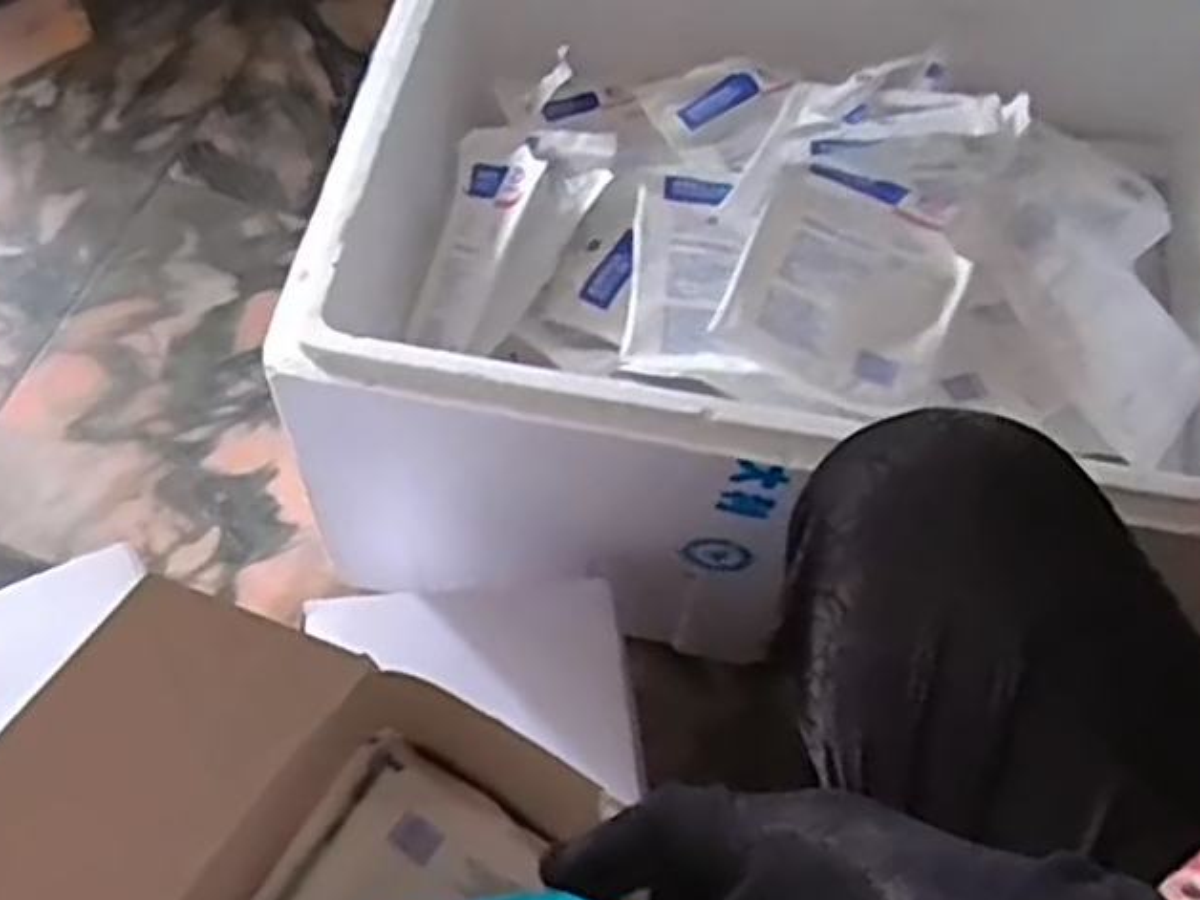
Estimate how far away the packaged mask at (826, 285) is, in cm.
72.4
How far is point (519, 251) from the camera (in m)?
0.800
